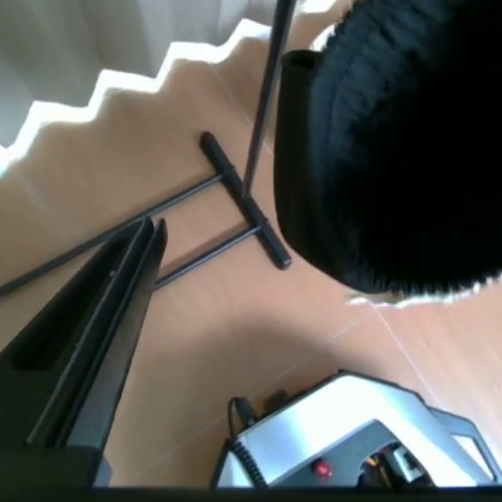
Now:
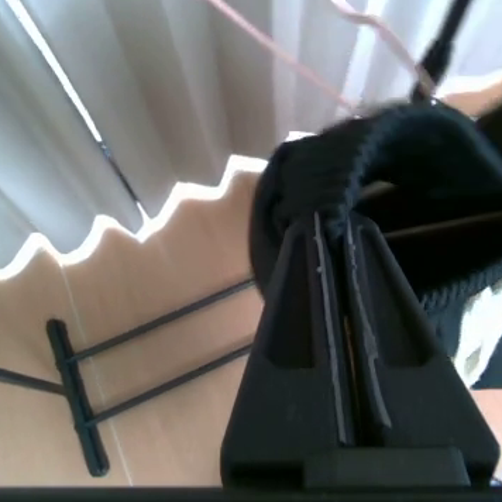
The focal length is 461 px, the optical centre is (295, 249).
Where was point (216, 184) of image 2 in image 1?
[85, 104]
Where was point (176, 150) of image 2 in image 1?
[21, 60]
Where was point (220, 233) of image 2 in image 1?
[97, 161]
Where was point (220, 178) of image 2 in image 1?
[89, 97]
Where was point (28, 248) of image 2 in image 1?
out of view
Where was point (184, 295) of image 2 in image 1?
[61, 239]
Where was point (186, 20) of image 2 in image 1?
out of view
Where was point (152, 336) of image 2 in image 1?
[28, 289]
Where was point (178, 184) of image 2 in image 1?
[35, 103]
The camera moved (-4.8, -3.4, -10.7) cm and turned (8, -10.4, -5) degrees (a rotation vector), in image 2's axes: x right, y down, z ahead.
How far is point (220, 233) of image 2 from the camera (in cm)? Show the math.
In image 1: (97, 161)
Lens distortion: small
Corrected for the turn = (97, 161) rotated by (-8, 10.4, 5) degrees = (197, 217)
Parallax in x = 197 - 220 = -23 px
Pixels from centre = 197 - 295 = -98 px
Depth = (focal length · move right - pixels from centre · move ahead) / parallax = (461 · (-4.8) - (-98) · (-10.7)) / (-23) = (-2212.8 - 1048.6) / (-23) = -3261.4 / (-23) = 141.8 cm
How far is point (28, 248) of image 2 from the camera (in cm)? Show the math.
In image 1: out of view, so can't triangulate
Estimated depth ≈ 122.5 cm
